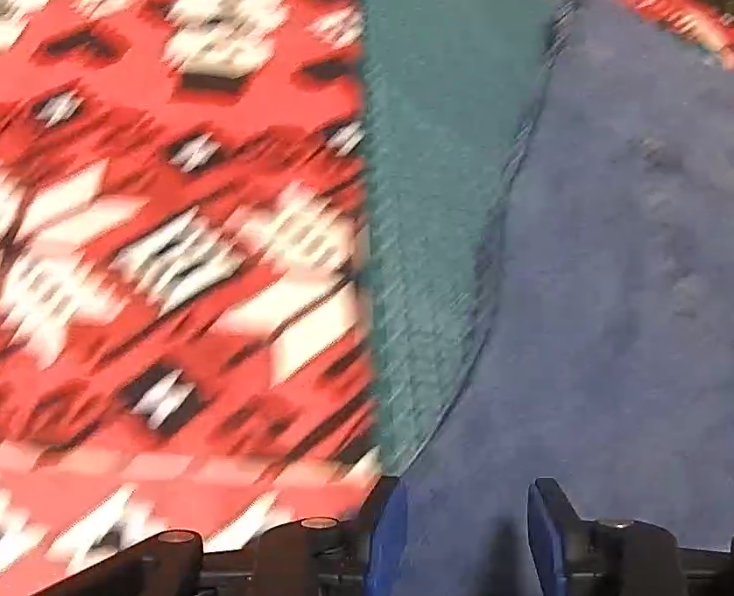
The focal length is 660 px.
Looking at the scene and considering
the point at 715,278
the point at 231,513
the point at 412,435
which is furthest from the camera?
the point at 715,278

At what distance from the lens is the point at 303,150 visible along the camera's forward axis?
265 mm

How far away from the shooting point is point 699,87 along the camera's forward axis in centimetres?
33.4

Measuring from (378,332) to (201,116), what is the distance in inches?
4.78

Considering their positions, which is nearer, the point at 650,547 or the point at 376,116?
the point at 650,547

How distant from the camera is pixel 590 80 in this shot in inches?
11.65

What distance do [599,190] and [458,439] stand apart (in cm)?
13.5

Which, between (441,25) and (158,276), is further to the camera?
(441,25)

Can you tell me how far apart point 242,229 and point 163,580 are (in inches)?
6.63

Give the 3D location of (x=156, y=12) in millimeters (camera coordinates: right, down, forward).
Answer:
(-110, -143, 295)

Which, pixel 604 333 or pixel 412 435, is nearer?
pixel 412 435

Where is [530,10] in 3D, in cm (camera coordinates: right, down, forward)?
(10.0, -18.9, 38.7)

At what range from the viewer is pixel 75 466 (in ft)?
0.572

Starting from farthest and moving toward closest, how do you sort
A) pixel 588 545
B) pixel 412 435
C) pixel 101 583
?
pixel 412 435, pixel 588 545, pixel 101 583

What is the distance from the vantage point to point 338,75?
298 millimetres

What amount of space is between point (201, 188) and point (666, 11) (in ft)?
1.407

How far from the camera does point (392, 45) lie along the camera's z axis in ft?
1.048

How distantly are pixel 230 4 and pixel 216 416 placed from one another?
0.223 meters

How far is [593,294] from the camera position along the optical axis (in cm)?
23.7

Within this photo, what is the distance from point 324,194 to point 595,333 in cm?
11.7

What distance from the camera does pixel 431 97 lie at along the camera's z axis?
303mm

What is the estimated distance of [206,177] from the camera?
24.5cm

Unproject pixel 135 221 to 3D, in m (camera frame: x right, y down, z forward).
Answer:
(-0.085, -0.028, 0.226)
